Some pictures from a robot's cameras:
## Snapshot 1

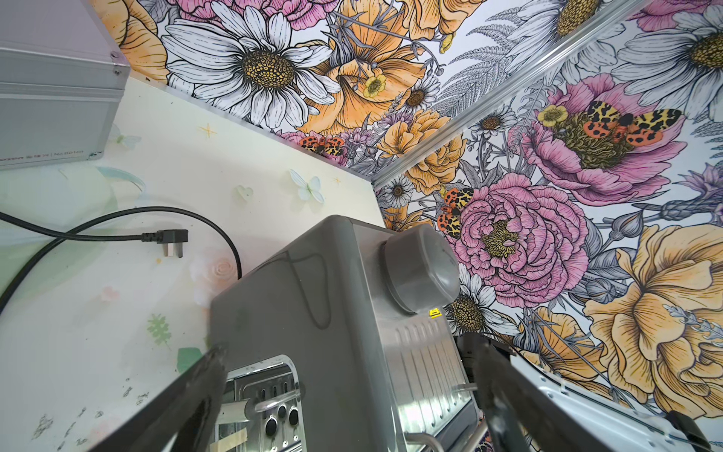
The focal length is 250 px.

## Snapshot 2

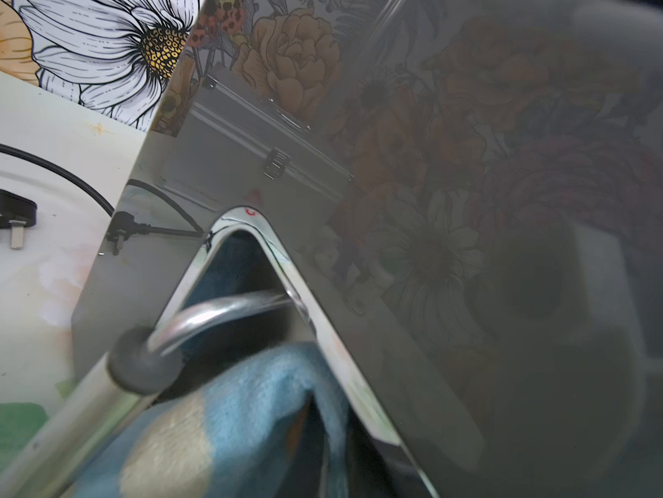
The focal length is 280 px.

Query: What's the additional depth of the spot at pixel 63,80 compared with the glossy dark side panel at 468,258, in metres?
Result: 0.358 meters.
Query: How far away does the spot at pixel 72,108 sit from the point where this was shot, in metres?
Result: 0.401 meters.
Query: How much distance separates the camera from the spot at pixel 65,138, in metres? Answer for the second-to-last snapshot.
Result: 0.291 meters.
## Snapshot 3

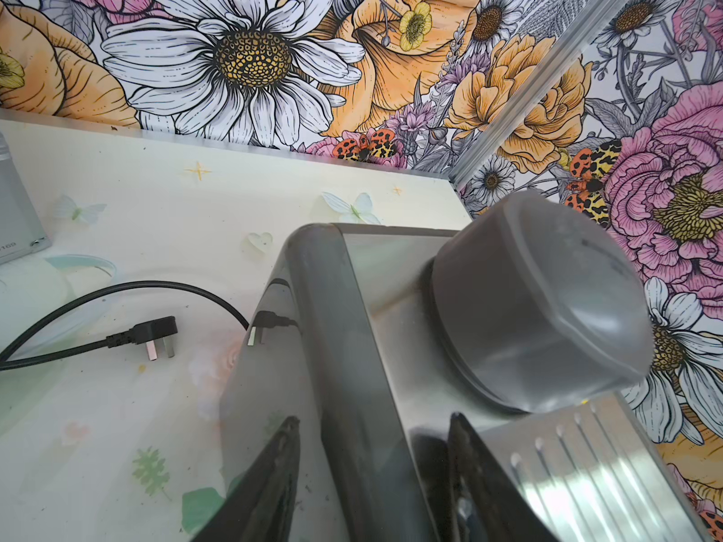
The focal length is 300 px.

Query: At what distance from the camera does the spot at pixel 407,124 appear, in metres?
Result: 0.645 meters.
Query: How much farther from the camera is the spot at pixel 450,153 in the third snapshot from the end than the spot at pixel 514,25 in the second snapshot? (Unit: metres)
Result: 0.808 meters.
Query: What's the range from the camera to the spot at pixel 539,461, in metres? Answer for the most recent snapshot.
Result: 0.111 meters.
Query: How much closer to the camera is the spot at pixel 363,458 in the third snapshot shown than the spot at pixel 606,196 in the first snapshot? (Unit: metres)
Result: 0.517 meters.
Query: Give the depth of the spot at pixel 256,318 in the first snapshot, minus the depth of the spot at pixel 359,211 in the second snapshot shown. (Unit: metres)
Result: 0.199 meters.
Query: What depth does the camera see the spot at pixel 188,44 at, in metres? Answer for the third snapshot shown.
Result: 0.402 meters.
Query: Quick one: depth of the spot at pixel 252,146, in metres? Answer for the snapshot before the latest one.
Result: 0.107 meters.
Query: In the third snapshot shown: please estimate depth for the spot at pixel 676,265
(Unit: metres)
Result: 0.491 meters.
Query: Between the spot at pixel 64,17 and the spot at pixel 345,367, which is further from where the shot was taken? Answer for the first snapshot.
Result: The spot at pixel 64,17.
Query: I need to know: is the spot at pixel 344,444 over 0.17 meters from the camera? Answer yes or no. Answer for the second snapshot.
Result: No.
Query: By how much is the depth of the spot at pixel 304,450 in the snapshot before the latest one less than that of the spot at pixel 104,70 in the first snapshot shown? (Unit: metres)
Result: 0.183 meters.
